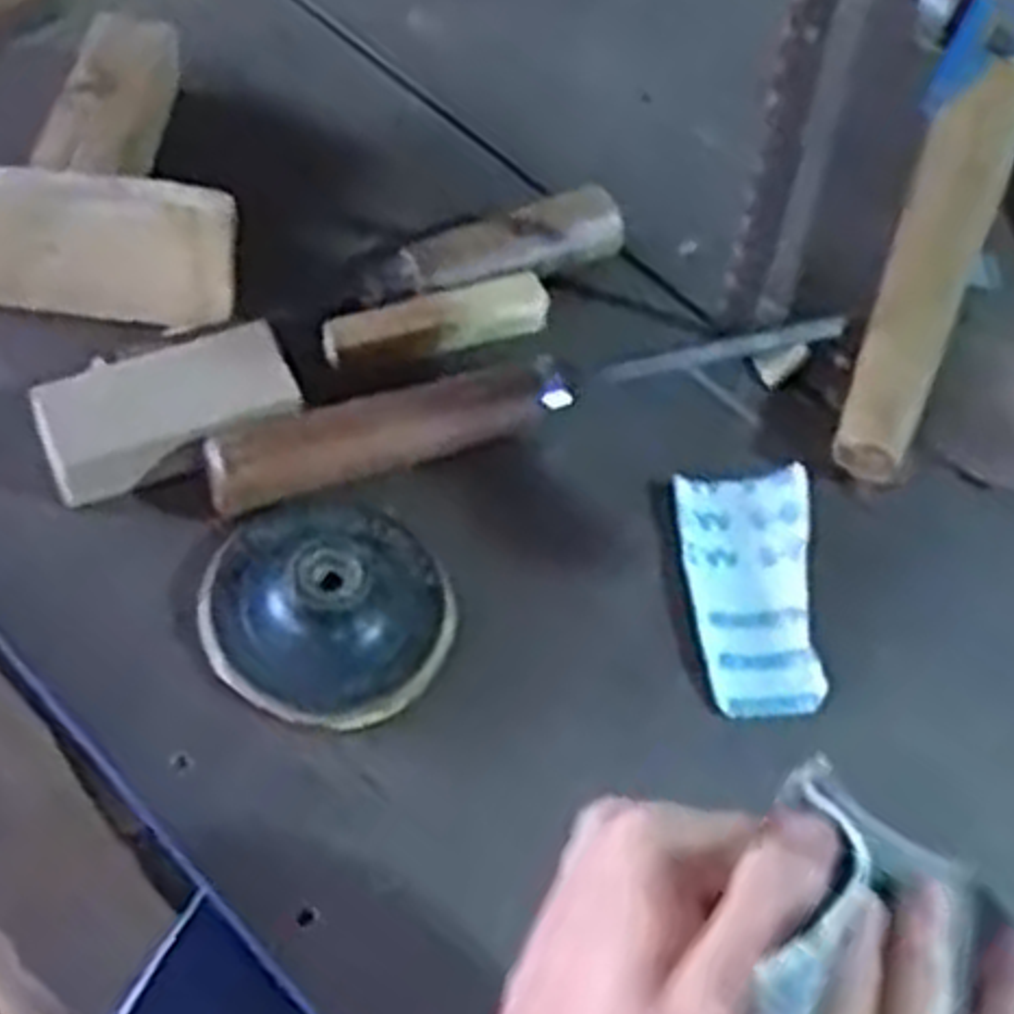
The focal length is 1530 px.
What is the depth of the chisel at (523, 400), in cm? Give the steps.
Endpoints: (211, 496), (846, 316)
Physical size ~ 27.0 cm
Apparent size = sqrt((846 - 211)**2 + (496 - 316)**2) = 660 px
Distance from the camera = focal length * physical size / apparent size = 1530 * 27.0 / 660 = 62.6 cm
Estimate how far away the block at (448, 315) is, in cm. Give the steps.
Endpoints: (322, 350), (549, 299)
Physical size ~ 9.9 cm
Apparent size = sqrt((549 - 322)**2 + (350 - 299)**2) = 233 px
Distance from the camera = focal length * physical size / apparent size = 1530 * 9.9 / 233 = 65.0 cm
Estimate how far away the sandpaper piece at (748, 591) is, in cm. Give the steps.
Endpoints: (740, 477), (764, 720)
Physical size ~ 9.5 cm
Apparent size = sqrt((764 - 740)**2 + (720 - 477)**2) = 244 px
Distance from the camera = focal length * physical size / apparent size = 1530 * 9.5 / 244 = 59.6 cm
